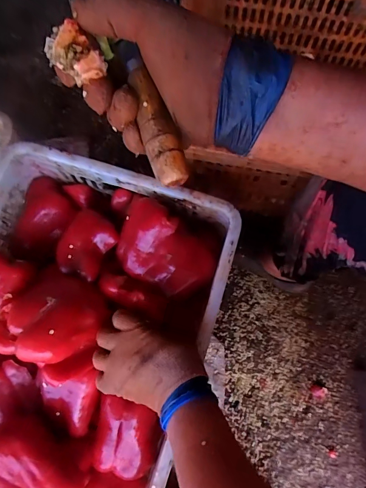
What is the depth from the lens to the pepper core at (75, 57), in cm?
24.1
